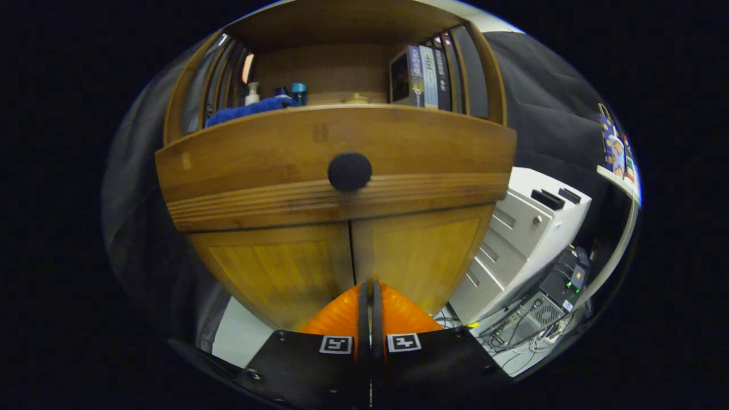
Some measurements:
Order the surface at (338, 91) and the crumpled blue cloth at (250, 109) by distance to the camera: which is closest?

the crumpled blue cloth at (250, 109)

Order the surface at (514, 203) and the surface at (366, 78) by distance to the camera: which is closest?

the surface at (514, 203)

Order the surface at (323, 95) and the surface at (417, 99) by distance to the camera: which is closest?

the surface at (417, 99)

